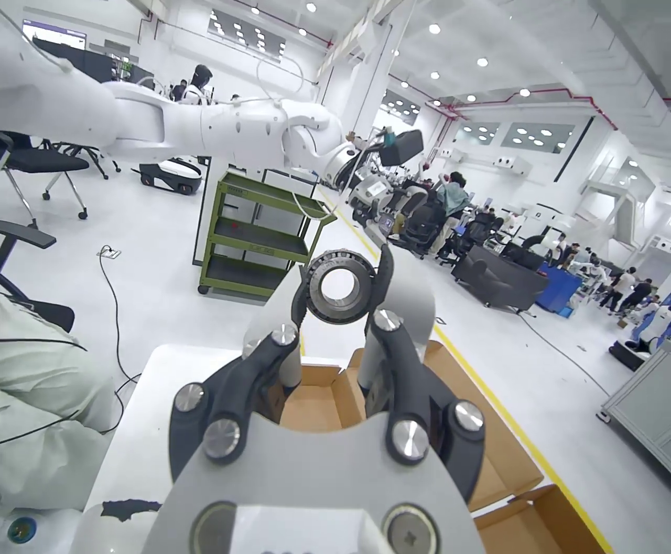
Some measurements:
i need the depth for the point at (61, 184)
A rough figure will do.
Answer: 228 cm
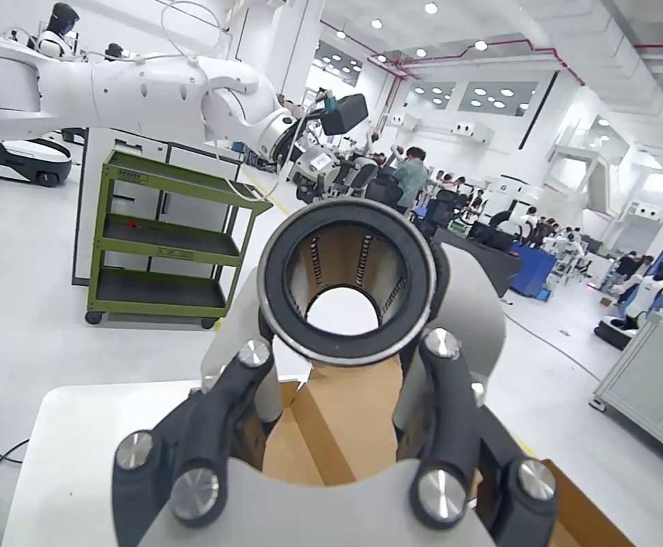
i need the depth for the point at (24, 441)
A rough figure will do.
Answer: 97 cm
